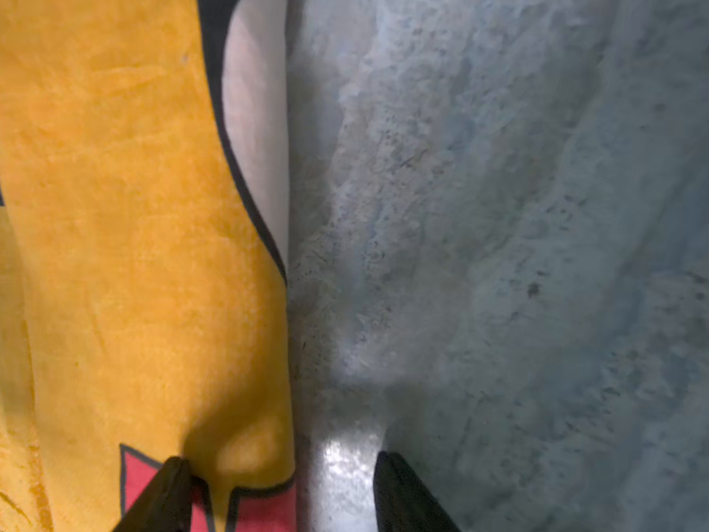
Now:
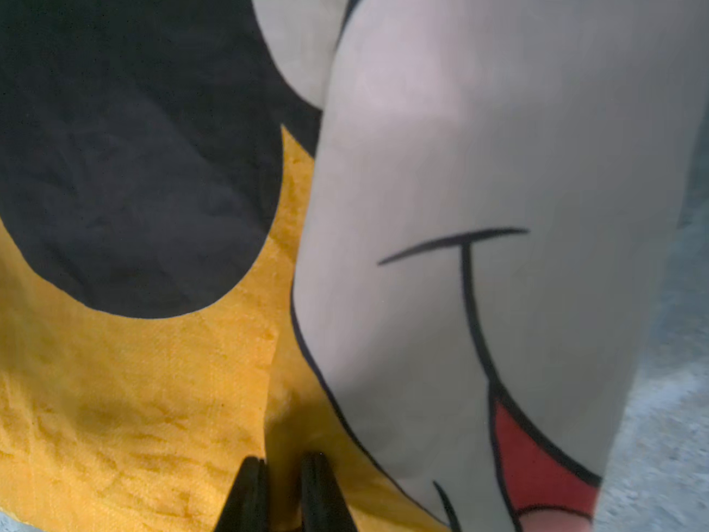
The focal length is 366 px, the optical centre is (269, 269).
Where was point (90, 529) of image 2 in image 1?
out of view
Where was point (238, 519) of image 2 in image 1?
on the gripper
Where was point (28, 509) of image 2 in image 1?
out of view
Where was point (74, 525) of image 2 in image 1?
out of view
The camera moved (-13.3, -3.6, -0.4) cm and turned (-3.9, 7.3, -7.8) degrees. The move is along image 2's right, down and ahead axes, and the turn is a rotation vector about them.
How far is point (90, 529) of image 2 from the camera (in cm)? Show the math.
In image 1: out of view, so can't triangulate
Depth ≈ 18.9 cm
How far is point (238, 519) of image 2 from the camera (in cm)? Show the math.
In image 1: it moves with the camera, so can't triangulate
Depth ≈ 7.2 cm
